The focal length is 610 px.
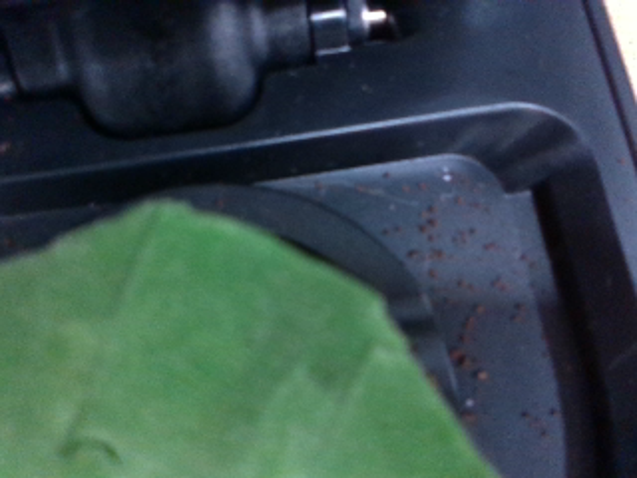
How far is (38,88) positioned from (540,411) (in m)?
0.076

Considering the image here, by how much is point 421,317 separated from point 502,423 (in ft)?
0.059

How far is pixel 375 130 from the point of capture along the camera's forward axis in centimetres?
7.9

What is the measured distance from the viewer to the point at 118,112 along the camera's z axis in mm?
76

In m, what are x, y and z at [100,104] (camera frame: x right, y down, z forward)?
(-0.028, -0.017, 0.076)

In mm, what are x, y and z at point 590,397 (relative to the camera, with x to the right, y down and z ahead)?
(33, 20, 78)

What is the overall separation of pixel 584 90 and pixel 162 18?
0.176ft

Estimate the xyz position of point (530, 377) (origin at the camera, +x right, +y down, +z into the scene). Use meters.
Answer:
(0.026, 0.018, 0.079)

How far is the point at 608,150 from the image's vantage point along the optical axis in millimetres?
77

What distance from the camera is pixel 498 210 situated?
0.085 m

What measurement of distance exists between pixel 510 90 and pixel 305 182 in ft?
0.097

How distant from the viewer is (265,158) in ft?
0.262

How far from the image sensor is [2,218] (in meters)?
0.082

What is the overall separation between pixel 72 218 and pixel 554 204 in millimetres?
65

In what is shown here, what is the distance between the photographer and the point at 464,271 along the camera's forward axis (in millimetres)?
83

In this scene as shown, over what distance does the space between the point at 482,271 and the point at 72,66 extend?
0.192ft

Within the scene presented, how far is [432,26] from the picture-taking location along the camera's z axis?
82 millimetres

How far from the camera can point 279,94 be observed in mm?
79
